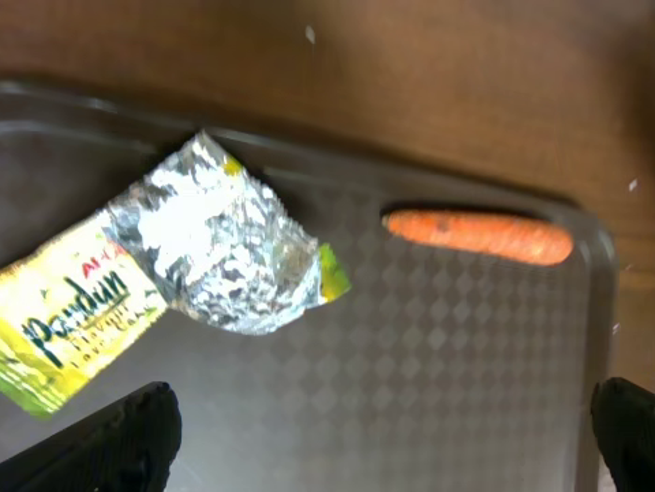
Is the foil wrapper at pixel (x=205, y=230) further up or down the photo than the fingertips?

up

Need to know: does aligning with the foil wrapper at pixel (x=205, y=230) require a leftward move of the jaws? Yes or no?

yes

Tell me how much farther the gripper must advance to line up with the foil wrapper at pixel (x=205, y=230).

about 0.101 meters

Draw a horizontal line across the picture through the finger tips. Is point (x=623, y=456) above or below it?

below

